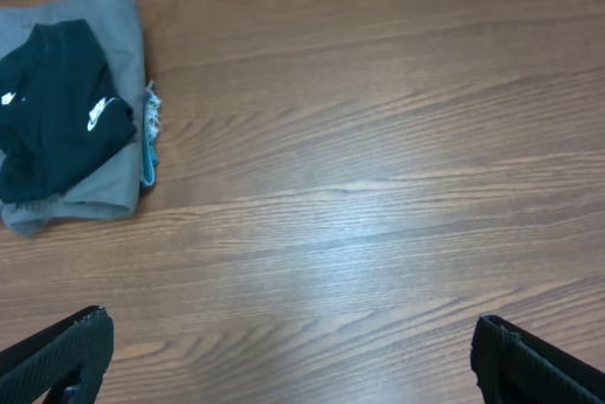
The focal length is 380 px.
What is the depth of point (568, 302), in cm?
46.1
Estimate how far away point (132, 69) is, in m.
0.461
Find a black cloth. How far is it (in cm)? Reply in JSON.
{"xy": [29, 101], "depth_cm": 42.9}
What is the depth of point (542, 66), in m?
0.545
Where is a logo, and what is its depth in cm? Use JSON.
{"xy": [95, 113], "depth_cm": 41.9}
